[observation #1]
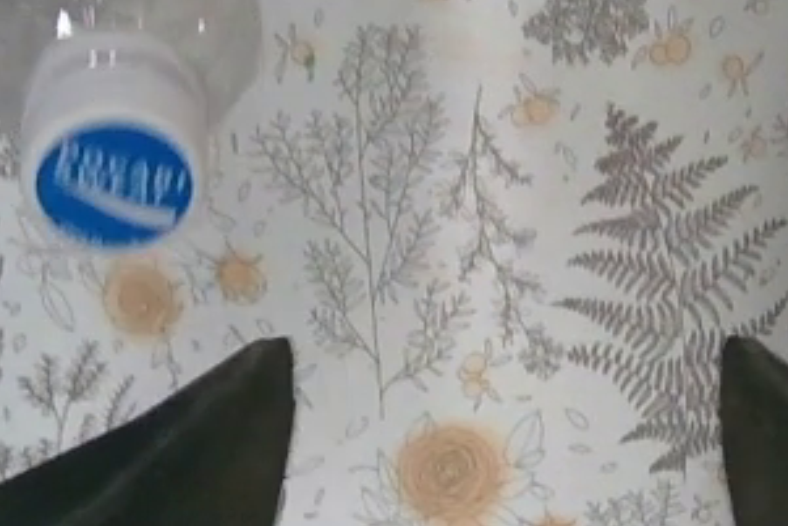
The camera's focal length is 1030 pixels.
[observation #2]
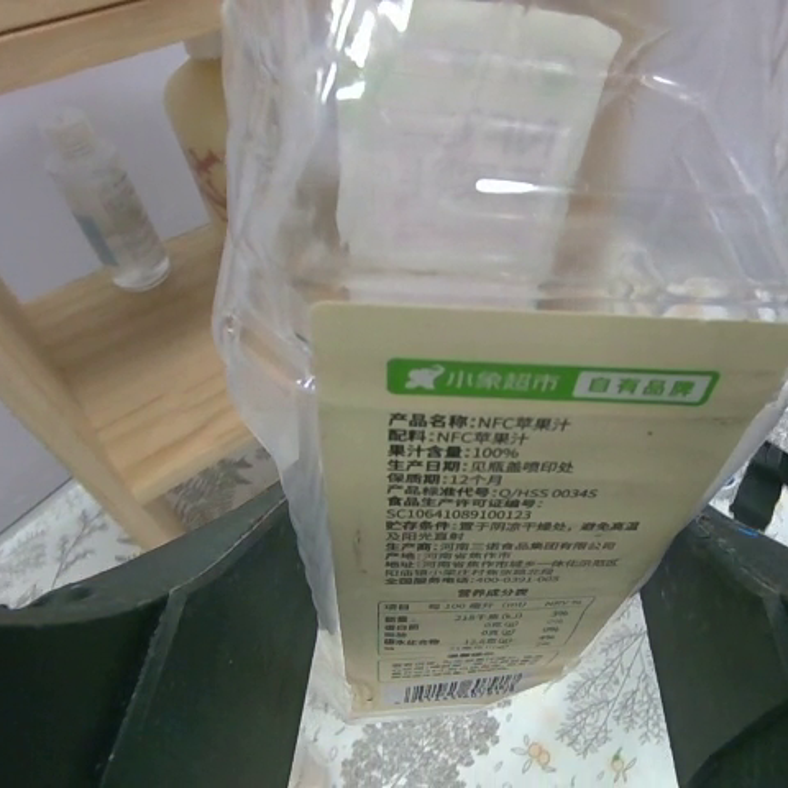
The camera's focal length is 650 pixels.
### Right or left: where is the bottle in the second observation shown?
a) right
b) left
b

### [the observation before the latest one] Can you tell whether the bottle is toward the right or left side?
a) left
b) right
a

